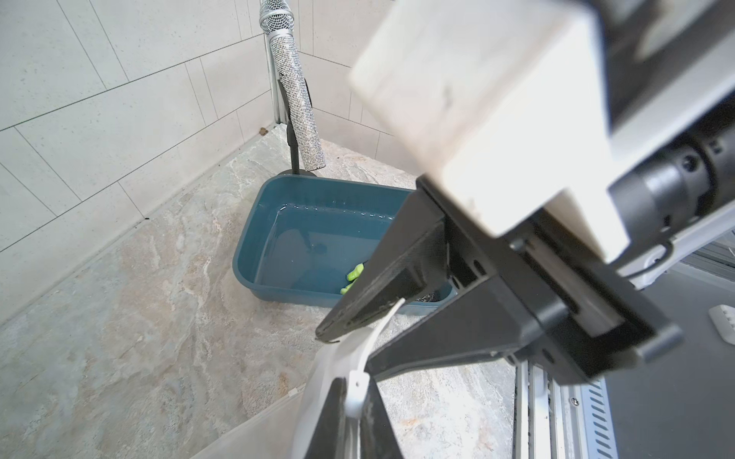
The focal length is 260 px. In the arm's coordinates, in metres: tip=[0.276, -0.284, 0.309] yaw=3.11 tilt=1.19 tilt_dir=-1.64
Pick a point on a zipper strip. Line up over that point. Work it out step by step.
Zipper strip: pixel (384, 321)
Spot straight below the gripper: (334, 452)
Gap right in the image ≈ 0.011 m
Gap up in the image ≈ 0.024 m
Image right, in the arm's axes = (cos(yaw), sin(yaw)) = (cos(3.11), sin(3.11)) = (-1.000, 0.032)
Image up, in the arm's axes = (-sin(yaw), cos(yaw)) = (-0.032, -1.000)
Move = gap right × image right + gap up × image up = 0.011 × (-1.000, 0.032) + 0.024 × (-0.032, -1.000) = (-0.012, -0.024) m
New position = tip + move = (0.276, -0.284) + (-0.012, -0.024) = (0.264, -0.308) m
Distance to move = √((-0.012)² + (-0.024)²) = 0.027 m
Lined up before moving (within 0.02 m)? 0.027 ≥ 0.02, so no
